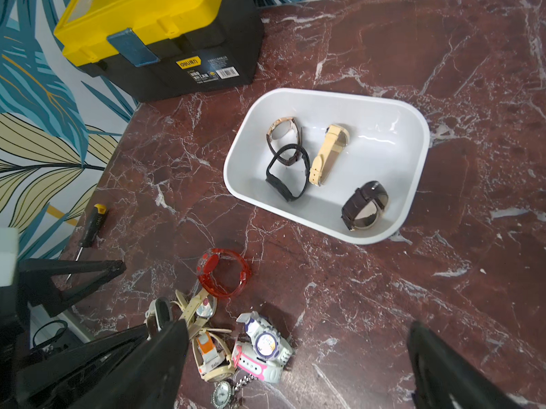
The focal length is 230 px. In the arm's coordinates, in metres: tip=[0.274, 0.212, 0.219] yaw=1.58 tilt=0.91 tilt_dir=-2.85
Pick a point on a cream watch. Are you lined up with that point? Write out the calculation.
Cream watch: at (329, 155)
Going straight down, the gripper lands at: (351, 314)
Error right in the picture: about -0.011 m
Error up in the picture: about 0.195 m
Picture right, in the arm's axes = (cos(yaw), sin(yaw)) = (cos(1.58), sin(1.58)) = (-0.009, 1.000)
Picture up, in the arm's axes = (-sin(yaw), cos(yaw)) = (-1.000, -0.009)
Move = error right * picture right + error up * picture up = -0.011 * (-0.009, 1.000) + 0.195 * (-1.000, -0.009) = (-0.195, -0.013) m
Goal = tip + move = (0.274, 0.212) + (-0.195, -0.013) = (0.079, 0.199) m
Length of the move = sqrt((-0.195)^2 + (-0.013)^2) = 0.195 m
Lined up (within 0.02 m)? 0.195 >= 0.02, so no
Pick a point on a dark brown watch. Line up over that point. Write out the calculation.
Dark brown watch: at (364, 205)
Going straight down, the gripper lands at: (351, 314)
Error right in the picture: about 0.030 m
Error up in the picture: about 0.105 m
Picture right, in the arm's axes = (cos(yaw), sin(yaw)) = (cos(1.58), sin(1.58)) = (-0.009, 1.000)
Picture up, in the arm's axes = (-sin(yaw), cos(yaw)) = (-1.000, -0.009)
Move = error right * picture right + error up * picture up = 0.030 * (-0.009, 1.000) + 0.105 * (-1.000, -0.009) = (-0.105, 0.029) m
Goal = tip + move = (0.274, 0.212) + (-0.105, 0.029) = (0.169, 0.241) m
Length of the move = sqrt((-0.105)^2 + 0.029^2) = 0.109 m
Lined up already (within 0.02 m)? 0.109 >= 0.02, so no
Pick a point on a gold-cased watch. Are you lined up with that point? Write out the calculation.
Gold-cased watch: at (283, 129)
Going straight down, the gripper lands at: (351, 314)
Error right in the picture: about -0.083 m
Error up in the picture: about 0.252 m
Picture right, in the arm's axes = (cos(yaw), sin(yaw)) = (cos(1.58), sin(1.58)) = (-0.009, 1.000)
Picture up, in the arm's axes = (-sin(yaw), cos(yaw)) = (-1.000, -0.009)
Move = error right * picture right + error up * picture up = -0.083 * (-0.009, 1.000) + 0.252 * (-1.000, -0.009) = (-0.251, -0.085) m
Goal = tip + move = (0.274, 0.212) + (-0.251, -0.085) = (0.023, 0.127) m
Length of the move = sqrt((-0.251)^2 + (-0.085)^2) = 0.265 m
Lined up (within 0.02 m)? 0.265 >= 0.02, so no
